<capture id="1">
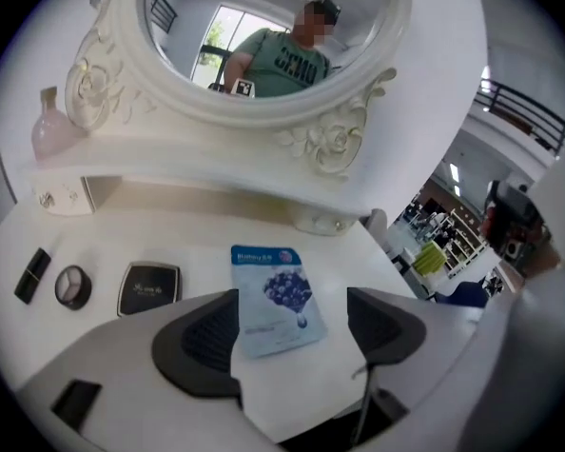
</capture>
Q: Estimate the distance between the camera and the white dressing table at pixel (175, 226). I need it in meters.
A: About 0.203 m.
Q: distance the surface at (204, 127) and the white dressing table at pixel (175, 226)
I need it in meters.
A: About 0.182 m.
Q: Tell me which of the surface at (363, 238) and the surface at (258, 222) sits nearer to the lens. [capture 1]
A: The surface at (258, 222).
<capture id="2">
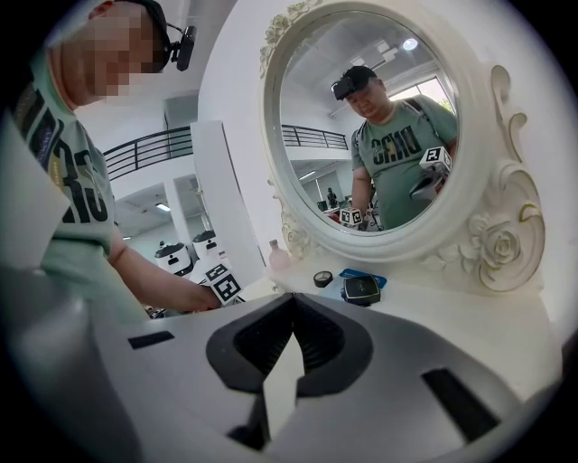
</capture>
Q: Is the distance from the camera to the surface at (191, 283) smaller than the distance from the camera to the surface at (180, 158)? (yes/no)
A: Yes.
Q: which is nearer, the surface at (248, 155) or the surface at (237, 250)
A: The surface at (248, 155).
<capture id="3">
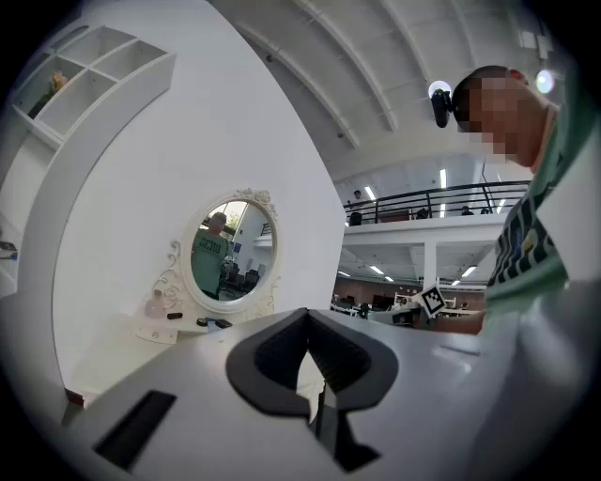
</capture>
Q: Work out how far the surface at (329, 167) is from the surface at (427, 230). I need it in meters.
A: About 4.422 m.
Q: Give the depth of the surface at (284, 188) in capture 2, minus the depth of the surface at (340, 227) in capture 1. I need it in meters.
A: 0.122 m.
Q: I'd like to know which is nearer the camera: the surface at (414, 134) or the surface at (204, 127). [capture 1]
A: The surface at (204, 127).
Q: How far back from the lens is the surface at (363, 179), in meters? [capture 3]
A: About 5.154 m.
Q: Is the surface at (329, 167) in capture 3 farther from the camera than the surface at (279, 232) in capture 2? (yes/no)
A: Yes.
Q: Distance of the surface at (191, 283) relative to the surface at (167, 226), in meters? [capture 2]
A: About 4.091 m.
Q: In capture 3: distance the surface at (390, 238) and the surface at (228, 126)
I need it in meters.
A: About 3.294 m.
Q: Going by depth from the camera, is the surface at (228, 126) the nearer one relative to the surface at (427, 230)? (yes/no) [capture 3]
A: Yes.
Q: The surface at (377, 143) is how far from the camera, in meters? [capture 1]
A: About 0.330 m.
